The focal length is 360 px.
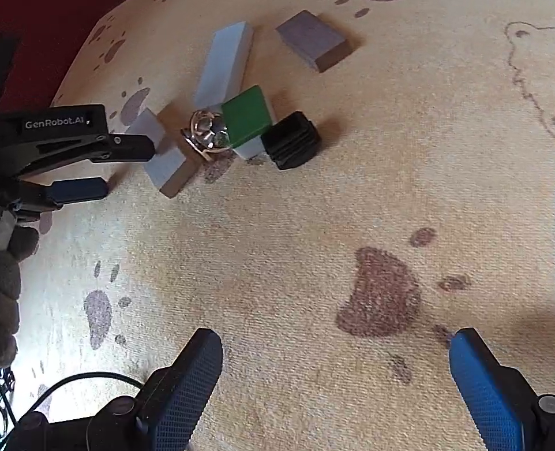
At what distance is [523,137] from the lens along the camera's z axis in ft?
0.491

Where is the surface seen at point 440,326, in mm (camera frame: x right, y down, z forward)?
(72, 46, 143)

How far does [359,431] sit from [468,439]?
5.1cm

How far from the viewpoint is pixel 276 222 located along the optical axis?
0.652 ft

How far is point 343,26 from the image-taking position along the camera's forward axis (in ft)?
0.753

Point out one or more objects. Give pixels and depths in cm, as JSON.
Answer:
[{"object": "brown block", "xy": [316, 38], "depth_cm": 21.7}, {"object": "gold-and-silver ball", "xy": [206, 134], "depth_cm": 22.4}, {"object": "long grey block", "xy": [224, 64], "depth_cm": 24.8}, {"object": "green block", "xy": [248, 116], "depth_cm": 21.0}, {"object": "yellow paw-print rug", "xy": [313, 235], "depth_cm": 18.6}]

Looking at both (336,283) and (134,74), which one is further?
(134,74)

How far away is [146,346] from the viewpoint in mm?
215

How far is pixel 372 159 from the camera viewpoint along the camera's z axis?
7.26 inches

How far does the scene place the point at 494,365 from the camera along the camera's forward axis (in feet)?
0.260

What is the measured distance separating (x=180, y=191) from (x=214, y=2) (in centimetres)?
23.0

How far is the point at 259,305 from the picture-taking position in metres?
0.187

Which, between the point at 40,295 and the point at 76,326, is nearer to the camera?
the point at 76,326

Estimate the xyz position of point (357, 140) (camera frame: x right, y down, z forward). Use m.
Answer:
(0.044, -0.048, 0.192)

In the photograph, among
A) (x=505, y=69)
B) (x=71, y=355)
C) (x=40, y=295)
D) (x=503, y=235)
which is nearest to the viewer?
(x=503, y=235)

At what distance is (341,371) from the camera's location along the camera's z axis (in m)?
0.156

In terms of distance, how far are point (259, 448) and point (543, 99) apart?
24.8cm

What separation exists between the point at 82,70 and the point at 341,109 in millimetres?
448
